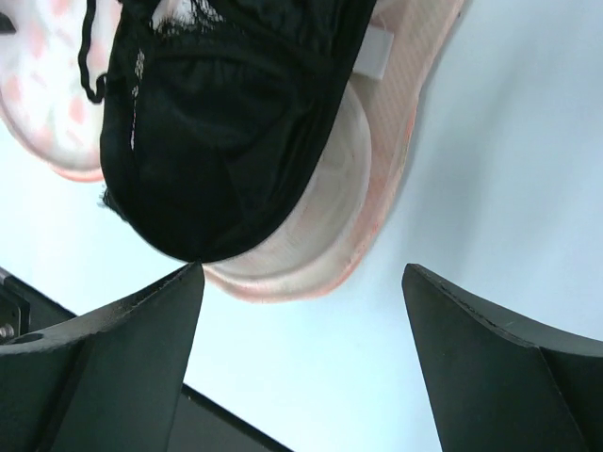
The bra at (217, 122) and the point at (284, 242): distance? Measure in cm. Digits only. 8.3
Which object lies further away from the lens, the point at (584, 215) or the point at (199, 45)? point at (199, 45)
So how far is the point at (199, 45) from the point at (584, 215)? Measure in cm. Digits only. 22.8
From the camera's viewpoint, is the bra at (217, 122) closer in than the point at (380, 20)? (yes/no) No.
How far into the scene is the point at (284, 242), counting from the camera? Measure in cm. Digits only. 23.6
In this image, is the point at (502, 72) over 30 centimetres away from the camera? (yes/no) No.
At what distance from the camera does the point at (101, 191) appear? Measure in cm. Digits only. 31.8
